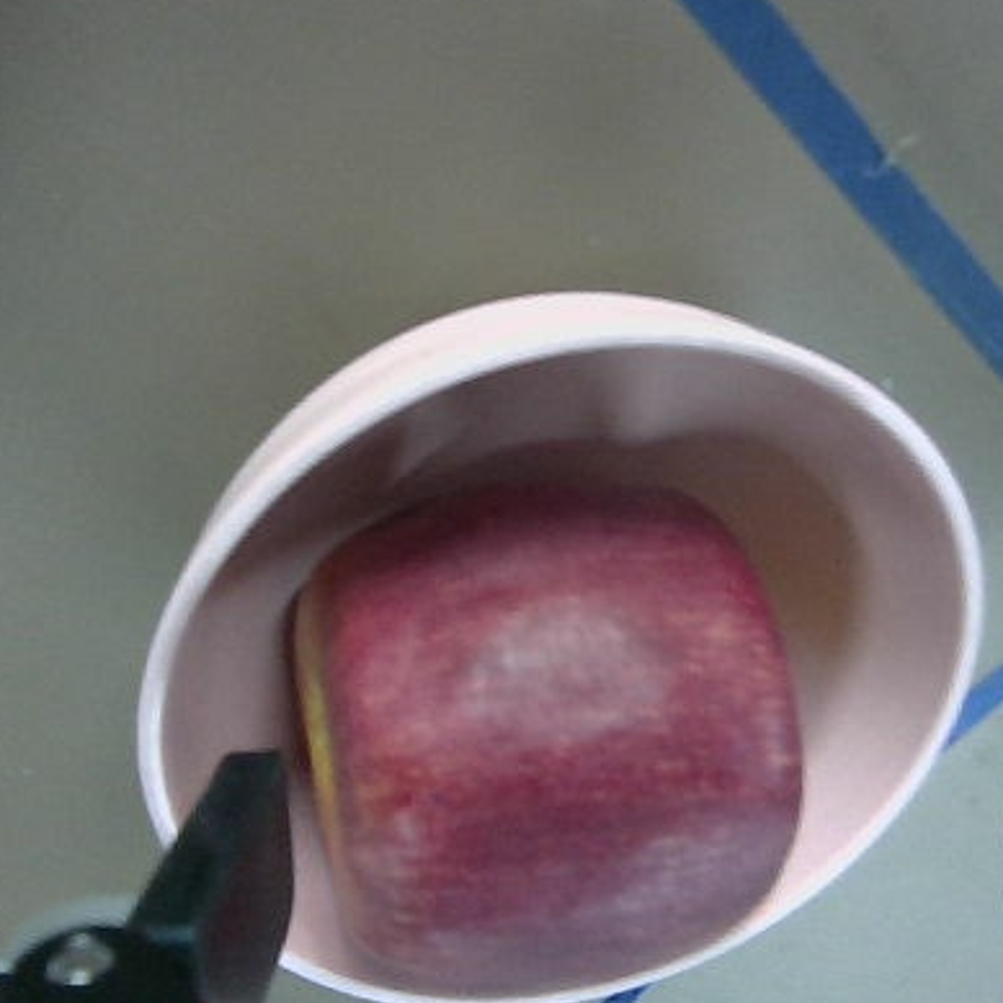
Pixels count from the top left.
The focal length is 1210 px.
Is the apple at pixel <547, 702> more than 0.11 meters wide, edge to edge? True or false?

false

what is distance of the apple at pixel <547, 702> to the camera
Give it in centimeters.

approx. 16.0 centimeters

